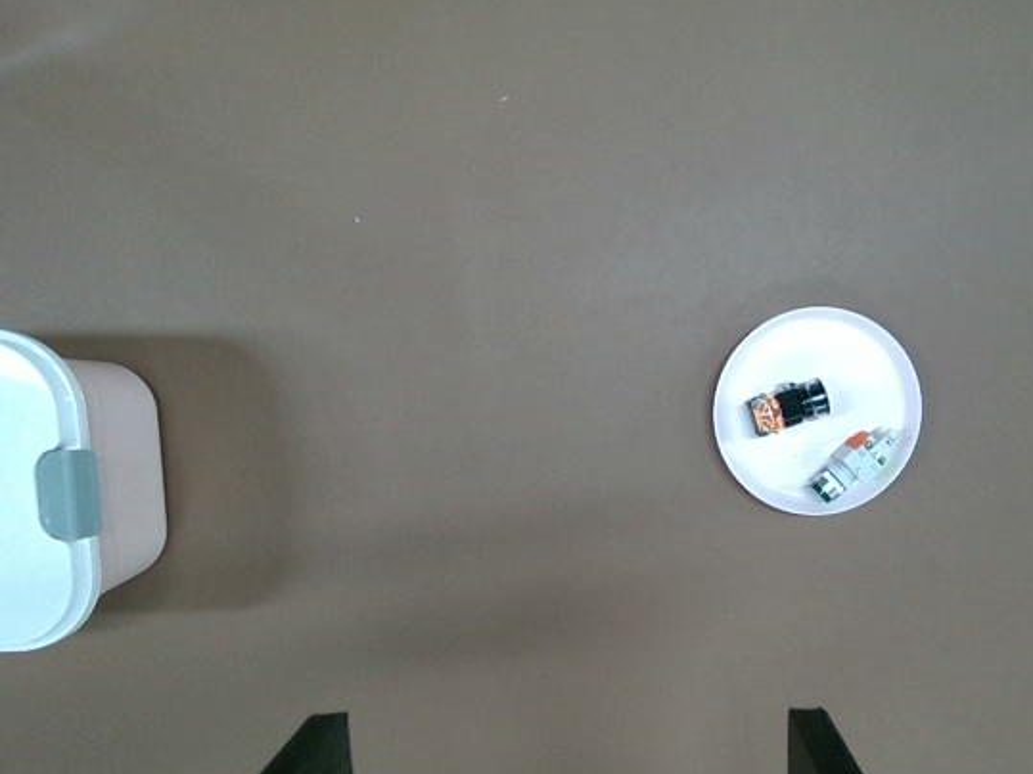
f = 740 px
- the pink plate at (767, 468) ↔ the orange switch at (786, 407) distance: 0.061 m
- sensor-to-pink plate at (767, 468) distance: 0.674 m
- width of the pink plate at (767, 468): 0.185 m
